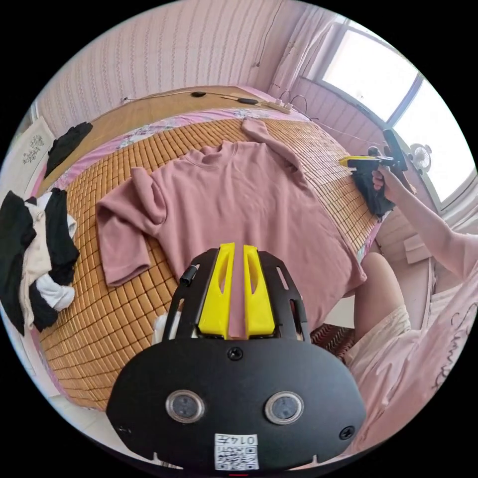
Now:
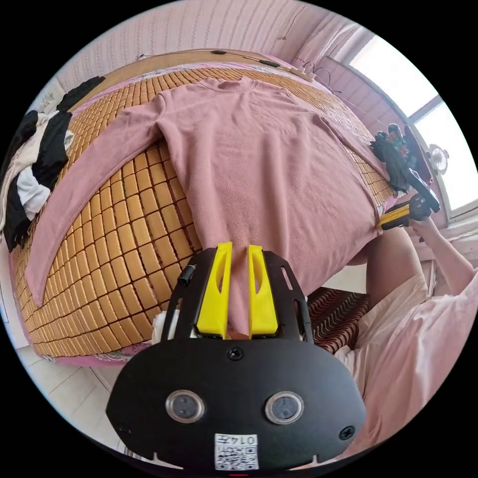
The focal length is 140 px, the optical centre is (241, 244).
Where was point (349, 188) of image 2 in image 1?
[327, 249]
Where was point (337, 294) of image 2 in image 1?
[329, 329]
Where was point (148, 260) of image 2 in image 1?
hidden
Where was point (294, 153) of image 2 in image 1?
[274, 237]
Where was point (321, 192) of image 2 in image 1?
[300, 268]
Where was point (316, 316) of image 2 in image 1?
hidden
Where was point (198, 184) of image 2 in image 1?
hidden
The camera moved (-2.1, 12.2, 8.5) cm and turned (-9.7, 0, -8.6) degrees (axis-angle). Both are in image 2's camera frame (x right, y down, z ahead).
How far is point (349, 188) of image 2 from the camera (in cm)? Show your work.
Same point in image 1: (327, 249)
Lens distortion: too large to triangulate
Estimated depth ≈ 25.7 cm
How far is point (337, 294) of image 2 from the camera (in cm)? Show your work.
Same point in image 1: (329, 329)
Lens distortion: too large to triangulate
Estimated depth ≈ 37.0 cm
